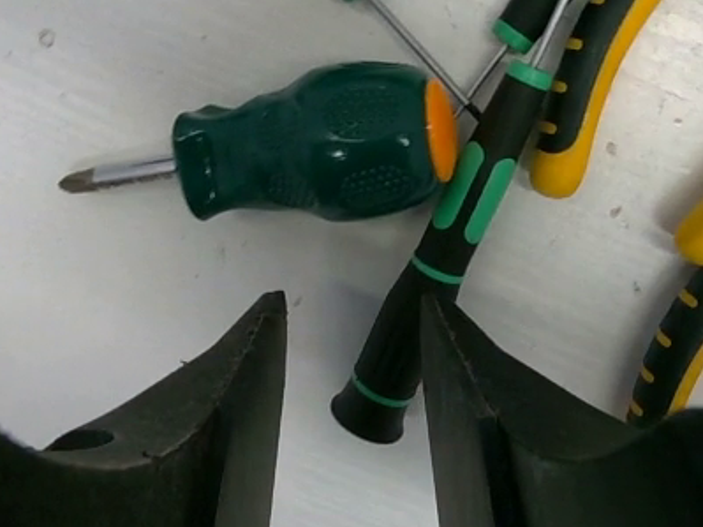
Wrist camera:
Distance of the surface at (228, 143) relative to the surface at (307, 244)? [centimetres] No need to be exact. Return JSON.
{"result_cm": 4}
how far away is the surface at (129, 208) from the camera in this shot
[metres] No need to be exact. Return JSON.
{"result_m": 0.18}
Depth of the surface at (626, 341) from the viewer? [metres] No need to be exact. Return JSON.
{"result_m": 0.17}
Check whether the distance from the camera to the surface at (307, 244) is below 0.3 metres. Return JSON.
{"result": true}
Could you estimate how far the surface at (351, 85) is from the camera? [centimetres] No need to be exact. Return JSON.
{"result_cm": 14}
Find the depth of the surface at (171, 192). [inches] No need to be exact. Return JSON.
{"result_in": 7}
